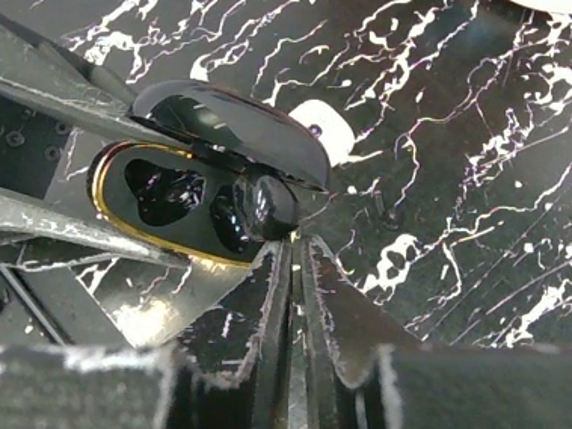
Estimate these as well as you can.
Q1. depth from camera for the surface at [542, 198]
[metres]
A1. It's about 0.440 metres away.

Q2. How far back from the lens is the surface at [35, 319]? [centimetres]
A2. That's 44.7 centimetres.

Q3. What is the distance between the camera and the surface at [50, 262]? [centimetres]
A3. That's 19.4 centimetres.

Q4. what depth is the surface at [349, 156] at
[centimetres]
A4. Close to 45.9 centimetres.

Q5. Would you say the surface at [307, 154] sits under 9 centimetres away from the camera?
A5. no

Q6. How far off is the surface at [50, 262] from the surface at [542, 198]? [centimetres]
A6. Close to 36.6 centimetres.

